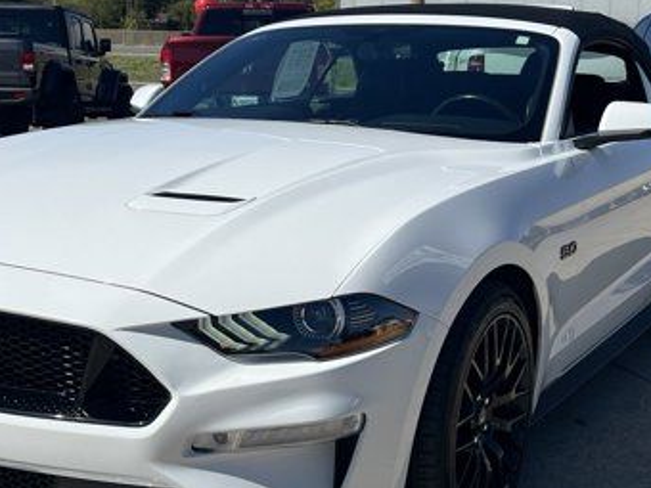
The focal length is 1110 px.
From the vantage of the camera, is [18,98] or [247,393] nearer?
[247,393]

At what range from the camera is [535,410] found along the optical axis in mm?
3531

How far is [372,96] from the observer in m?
4.15

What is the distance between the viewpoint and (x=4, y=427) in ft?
8.26

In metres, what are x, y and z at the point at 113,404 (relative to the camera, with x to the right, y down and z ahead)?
(-0.48, 0.37, 2.51)

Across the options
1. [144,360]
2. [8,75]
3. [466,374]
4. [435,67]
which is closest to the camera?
[144,360]

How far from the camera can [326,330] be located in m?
2.55

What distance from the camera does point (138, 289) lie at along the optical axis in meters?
2.48

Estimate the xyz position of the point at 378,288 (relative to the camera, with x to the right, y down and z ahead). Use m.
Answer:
(0.12, 0.10, 2.63)

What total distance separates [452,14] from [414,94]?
0.54 meters

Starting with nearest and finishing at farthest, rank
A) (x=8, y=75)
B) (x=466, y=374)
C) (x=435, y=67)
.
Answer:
1. (x=466, y=374)
2. (x=435, y=67)
3. (x=8, y=75)

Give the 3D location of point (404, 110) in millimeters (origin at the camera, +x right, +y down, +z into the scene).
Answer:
(287, -483, 4038)

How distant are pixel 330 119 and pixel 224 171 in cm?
102

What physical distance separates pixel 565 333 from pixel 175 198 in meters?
1.53

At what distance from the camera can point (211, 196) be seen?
2.92 meters

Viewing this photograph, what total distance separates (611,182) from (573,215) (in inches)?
18.9

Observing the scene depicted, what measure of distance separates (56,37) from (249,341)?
13.4 meters

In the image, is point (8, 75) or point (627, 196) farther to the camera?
point (8, 75)

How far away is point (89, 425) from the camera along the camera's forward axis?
2465 millimetres

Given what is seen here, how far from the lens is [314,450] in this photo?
2574mm

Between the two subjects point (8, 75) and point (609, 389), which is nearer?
point (609, 389)

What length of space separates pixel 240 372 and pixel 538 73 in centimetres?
204

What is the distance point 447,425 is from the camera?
2.86m
